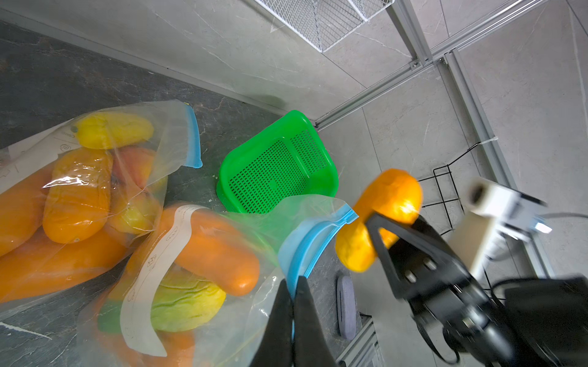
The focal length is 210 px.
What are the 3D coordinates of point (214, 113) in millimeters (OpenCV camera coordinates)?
(-198, -146, 511)

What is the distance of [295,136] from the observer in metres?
0.658

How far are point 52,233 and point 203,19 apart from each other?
0.392 metres

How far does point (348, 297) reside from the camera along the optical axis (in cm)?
64.2

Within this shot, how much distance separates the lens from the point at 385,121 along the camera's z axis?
2.431 ft

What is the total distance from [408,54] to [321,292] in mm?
716

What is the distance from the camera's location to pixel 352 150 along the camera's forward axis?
0.827m

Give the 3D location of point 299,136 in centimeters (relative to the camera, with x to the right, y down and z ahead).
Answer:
(1.7, -11.7, 65.3)

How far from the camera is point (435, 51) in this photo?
611mm

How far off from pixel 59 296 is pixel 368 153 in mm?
815

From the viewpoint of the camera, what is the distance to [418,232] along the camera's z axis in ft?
0.615

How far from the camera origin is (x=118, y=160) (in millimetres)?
257

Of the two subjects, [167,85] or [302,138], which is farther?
[302,138]

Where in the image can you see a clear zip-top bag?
(223, 270)

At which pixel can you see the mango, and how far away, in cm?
[399, 194], 19.4 cm

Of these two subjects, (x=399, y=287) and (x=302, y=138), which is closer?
(x=399, y=287)

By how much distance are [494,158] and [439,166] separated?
0.407 feet

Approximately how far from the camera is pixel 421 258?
18.9 centimetres

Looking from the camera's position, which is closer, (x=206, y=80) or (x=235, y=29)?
(x=235, y=29)
